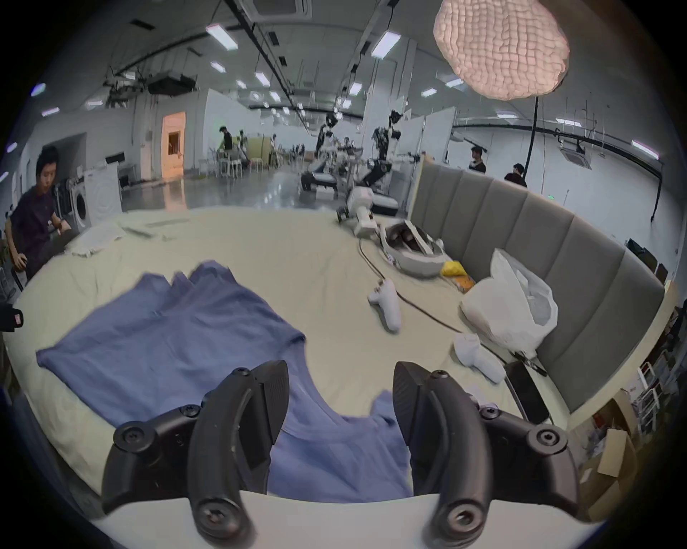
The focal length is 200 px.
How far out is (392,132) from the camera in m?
1.975

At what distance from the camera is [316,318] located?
0.384 meters

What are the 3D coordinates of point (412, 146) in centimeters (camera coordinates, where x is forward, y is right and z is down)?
(298.4, 120.0, -227.0)

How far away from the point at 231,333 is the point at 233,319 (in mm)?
34

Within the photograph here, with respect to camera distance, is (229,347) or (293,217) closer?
(229,347)

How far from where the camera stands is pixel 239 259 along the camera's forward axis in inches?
19.95

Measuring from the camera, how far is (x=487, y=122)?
4.618 meters

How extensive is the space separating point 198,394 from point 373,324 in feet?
1.084

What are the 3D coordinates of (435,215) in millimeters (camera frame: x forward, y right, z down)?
(830, 411, -266)

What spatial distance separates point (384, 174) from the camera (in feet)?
7.961

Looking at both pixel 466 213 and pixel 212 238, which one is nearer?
pixel 212 238

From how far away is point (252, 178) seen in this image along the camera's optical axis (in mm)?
4434

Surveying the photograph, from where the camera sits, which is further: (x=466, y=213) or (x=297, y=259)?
(x=466, y=213)

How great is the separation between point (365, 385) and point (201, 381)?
24.4 centimetres

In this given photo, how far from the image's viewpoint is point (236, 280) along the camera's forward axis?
43.1cm

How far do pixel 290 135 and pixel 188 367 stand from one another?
7.197 m

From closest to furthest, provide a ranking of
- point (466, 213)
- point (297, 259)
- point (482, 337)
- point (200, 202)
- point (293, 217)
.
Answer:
point (482, 337)
point (297, 259)
point (466, 213)
point (293, 217)
point (200, 202)

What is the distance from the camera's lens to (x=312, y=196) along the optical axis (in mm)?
3435

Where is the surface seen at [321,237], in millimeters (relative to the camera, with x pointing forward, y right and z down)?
(710, -78, -133)

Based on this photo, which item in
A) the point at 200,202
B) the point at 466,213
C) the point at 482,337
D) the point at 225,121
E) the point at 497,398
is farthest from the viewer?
the point at 225,121

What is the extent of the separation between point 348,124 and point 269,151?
8.719 ft

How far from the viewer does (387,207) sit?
250.8cm

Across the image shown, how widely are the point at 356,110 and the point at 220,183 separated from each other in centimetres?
492.2
